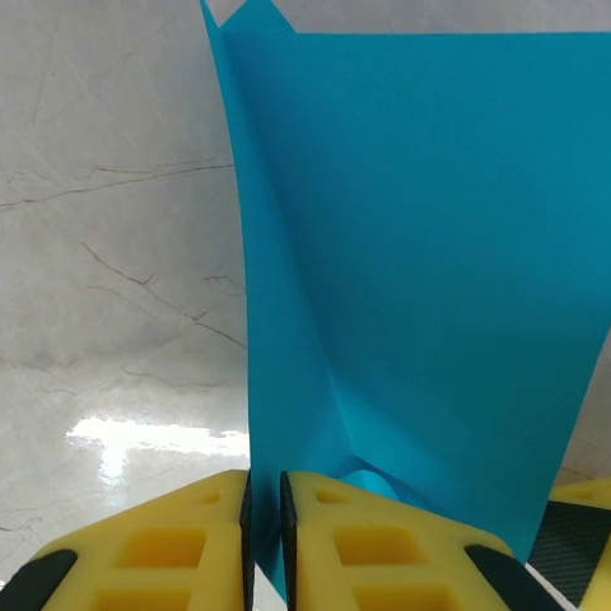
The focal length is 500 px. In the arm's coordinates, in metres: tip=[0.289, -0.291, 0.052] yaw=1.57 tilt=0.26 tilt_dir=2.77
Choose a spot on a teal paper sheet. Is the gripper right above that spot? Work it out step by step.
Teal paper sheet: at (451, 190)
Where the gripper would land: (266, 484)
Gap right in the picture ≈ 0.045 m
Gap up in the picture ≈ 0.056 m
Picture right, in the arm's axes = (cos(yaw), sin(yaw)) = (cos(1.57), sin(1.57)) = (0.001, 1.000)
Picture up, in the arm's axes = (-sin(yaw), cos(yaw)) = (-1.000, 0.001)
Move = gap right × picture right + gap up × picture up = 0.045 × (0.001, 1.000) + 0.056 × (-1.000, 0.001) = (-0.056, 0.045) m
Goal = tip + move = (0.289, -0.291) + (-0.056, 0.045) = (0.233, -0.246) m
Distance to move = √((-0.056)² + 0.045²) = 0.072 m
Lined up (within 0.02 m)? 0.072 ≥ 0.02, so no
